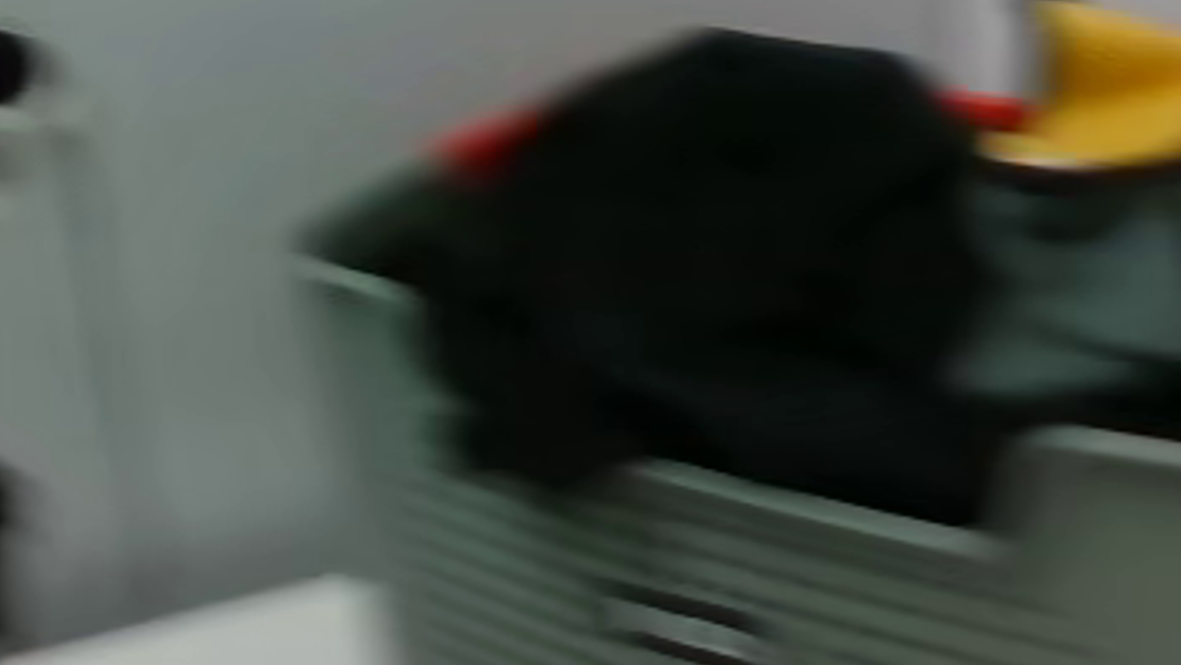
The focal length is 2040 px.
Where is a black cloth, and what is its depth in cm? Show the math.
Pixel: (720, 275)
Edges: (426, 238), (977, 290)
Apparent size = √((977 - 426)² + (290 - 238)²) = 553 px
True size ≈ 18.6 cm
Distance from the camera = focal length × true size / apparent size = 2040 × 18.6 / 553 = 68.6 cm
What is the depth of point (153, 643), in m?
0.885
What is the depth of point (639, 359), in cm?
62.9
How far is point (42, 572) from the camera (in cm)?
90.2
